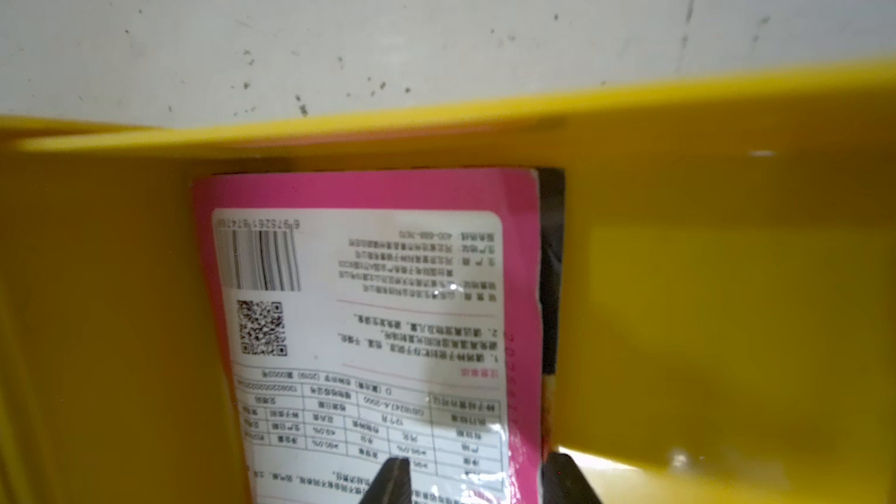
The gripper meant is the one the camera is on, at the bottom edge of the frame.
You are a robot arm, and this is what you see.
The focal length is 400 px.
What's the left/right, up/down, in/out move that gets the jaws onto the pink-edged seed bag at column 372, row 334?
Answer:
2.9 cm left, 1.9 cm up, 2.6 cm forward
